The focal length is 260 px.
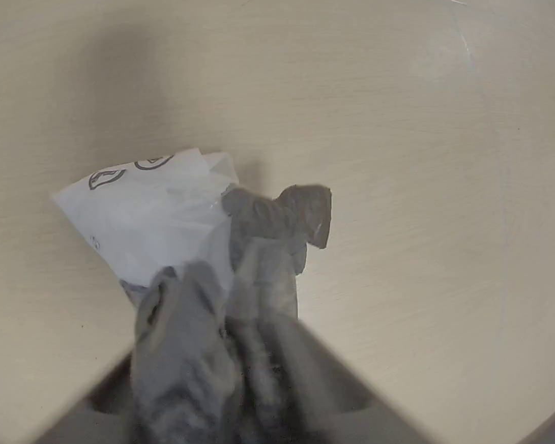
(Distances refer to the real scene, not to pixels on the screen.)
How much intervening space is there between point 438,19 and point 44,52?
0.40 metres

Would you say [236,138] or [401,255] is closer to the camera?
[236,138]

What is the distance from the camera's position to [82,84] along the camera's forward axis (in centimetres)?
14.6

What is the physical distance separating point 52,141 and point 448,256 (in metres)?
0.35

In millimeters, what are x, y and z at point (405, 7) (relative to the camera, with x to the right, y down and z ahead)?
(144, -211, 212)

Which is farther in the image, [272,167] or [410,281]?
[410,281]

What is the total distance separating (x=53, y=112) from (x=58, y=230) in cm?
9.2

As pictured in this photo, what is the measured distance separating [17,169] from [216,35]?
193 mm

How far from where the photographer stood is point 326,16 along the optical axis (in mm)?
191

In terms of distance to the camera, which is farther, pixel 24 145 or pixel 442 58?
pixel 442 58

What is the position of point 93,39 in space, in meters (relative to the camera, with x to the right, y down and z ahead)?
(-0.141, -0.143, 0.144)

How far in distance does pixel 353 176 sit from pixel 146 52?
0.618 ft

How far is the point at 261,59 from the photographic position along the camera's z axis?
18.0cm

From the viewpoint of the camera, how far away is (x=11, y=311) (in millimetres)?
143

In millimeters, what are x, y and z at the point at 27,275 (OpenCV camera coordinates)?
(-188, 49, 146)

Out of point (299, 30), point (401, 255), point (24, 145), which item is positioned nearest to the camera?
point (24, 145)

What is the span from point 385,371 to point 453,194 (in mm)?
171

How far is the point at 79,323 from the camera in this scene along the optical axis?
16.0cm

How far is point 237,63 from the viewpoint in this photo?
17.6 cm

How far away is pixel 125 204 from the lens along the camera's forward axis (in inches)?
4.18

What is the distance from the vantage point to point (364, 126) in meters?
0.20

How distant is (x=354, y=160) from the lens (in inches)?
8.02

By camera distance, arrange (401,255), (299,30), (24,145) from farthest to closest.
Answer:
1. (401,255)
2. (299,30)
3. (24,145)
